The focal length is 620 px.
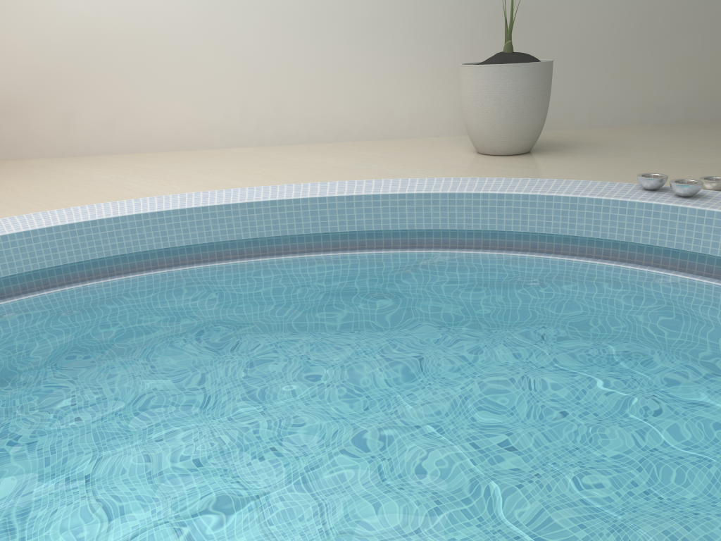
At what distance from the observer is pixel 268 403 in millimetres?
2043

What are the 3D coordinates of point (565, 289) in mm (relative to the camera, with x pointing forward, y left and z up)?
(2820, -924, -84)

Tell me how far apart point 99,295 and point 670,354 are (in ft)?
8.27

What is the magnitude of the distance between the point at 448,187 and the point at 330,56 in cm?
252

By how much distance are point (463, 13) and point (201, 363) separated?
13.5ft

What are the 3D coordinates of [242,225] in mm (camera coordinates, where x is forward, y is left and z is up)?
(3332, 629, 242)

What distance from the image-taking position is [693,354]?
7.22 ft

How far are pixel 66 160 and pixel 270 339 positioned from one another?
388 centimetres

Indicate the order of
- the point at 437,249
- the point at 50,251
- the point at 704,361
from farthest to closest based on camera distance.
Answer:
the point at 437,249, the point at 50,251, the point at 704,361

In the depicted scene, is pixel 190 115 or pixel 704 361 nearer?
pixel 704 361

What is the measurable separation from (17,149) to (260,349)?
14.3ft

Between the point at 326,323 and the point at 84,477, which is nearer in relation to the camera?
the point at 84,477

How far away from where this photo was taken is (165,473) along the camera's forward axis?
173 cm

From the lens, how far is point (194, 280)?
3173mm

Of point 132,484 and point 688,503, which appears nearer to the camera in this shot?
point 688,503

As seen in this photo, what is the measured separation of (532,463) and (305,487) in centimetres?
62

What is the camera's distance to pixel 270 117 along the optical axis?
551cm

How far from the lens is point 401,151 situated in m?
4.99

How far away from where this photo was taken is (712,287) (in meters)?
2.76

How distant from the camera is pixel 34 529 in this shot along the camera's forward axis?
61.2 inches

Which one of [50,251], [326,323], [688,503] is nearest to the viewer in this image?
[688,503]

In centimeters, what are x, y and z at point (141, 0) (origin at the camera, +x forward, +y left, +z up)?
(517, 181, 223)

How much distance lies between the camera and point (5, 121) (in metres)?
5.48
